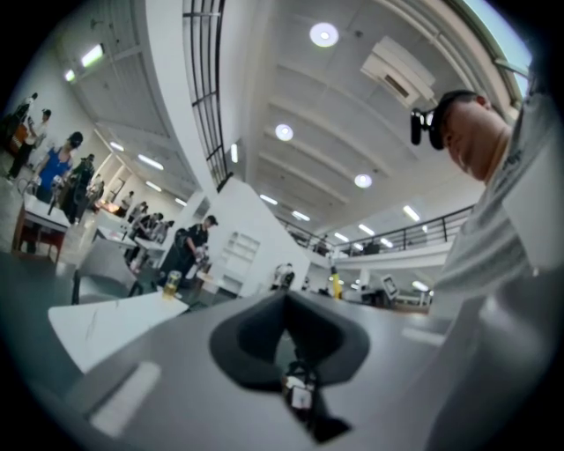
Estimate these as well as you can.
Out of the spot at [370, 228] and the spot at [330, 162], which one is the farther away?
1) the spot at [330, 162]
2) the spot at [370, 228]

2)

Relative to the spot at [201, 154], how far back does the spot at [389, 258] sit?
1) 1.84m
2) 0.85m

2)

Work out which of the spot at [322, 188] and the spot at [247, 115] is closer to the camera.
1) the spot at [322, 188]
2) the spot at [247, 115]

2)

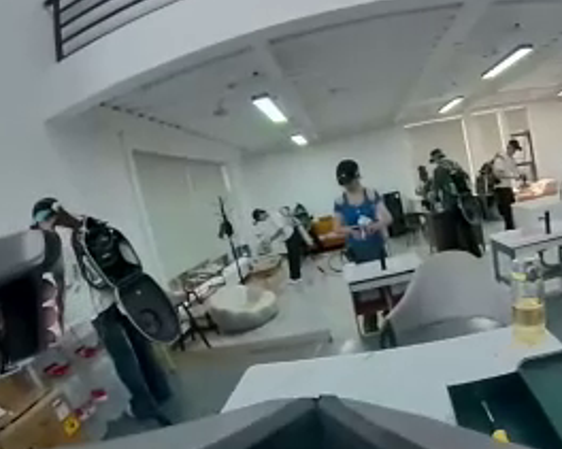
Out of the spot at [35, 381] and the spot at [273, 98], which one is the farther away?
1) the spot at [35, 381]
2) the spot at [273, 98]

2)

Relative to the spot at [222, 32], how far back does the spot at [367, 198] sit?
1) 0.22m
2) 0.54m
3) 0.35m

3)

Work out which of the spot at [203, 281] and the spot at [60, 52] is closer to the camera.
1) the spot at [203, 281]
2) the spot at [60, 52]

2)

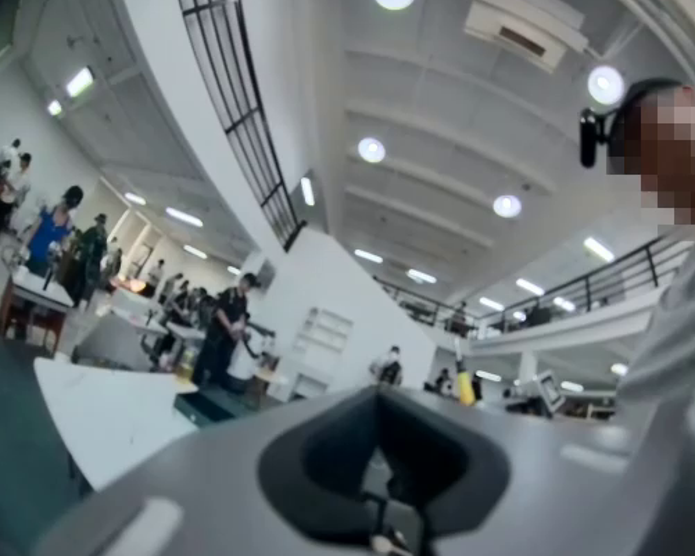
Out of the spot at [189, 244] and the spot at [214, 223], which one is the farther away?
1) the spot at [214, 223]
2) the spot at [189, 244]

2)

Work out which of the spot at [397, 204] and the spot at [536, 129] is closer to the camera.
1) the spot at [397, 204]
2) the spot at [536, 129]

2)

